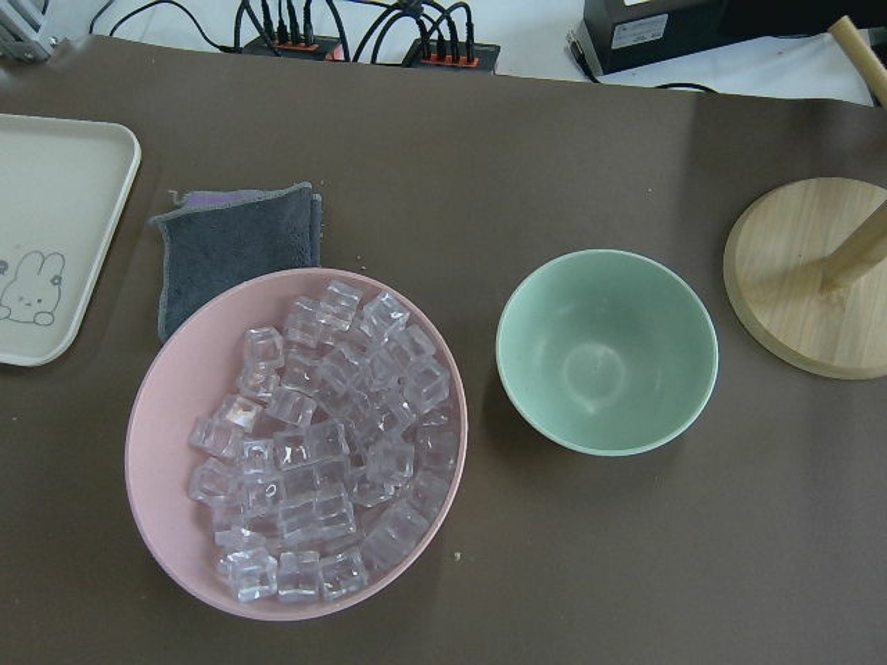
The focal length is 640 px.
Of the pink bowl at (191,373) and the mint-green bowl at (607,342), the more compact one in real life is the mint-green bowl.
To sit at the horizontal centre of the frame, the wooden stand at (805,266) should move left.
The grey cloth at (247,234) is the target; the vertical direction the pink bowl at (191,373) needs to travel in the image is up.
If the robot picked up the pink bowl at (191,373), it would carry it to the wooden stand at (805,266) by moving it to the right in the frame.
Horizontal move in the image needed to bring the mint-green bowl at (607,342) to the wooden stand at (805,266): right.
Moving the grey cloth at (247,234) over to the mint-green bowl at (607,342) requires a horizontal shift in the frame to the right.
